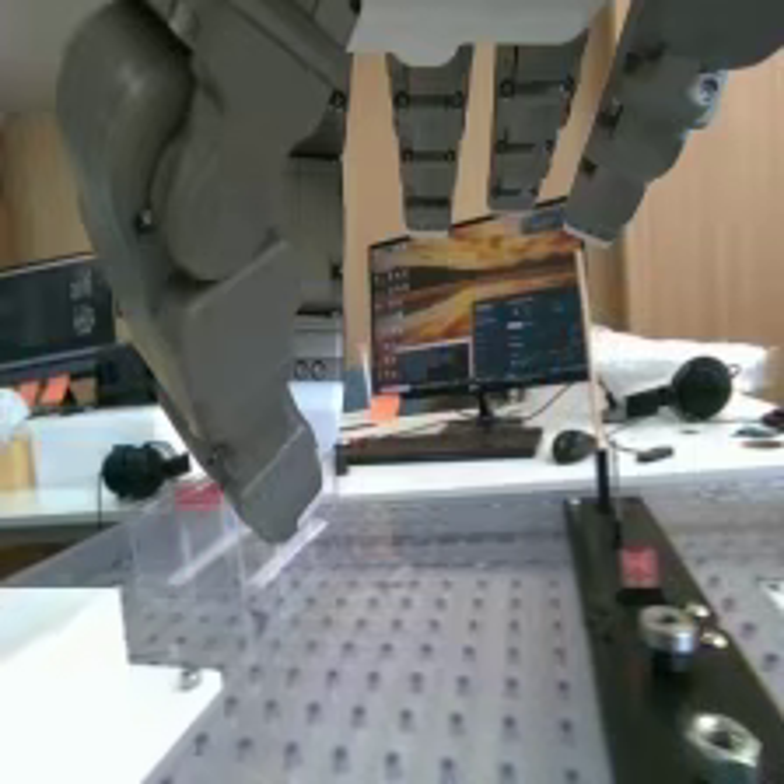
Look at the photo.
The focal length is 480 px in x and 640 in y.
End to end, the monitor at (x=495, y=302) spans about 51 centimetres.
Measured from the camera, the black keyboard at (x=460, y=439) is 107 centimetres away.
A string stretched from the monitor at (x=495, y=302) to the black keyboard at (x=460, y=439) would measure 27 centimetres.
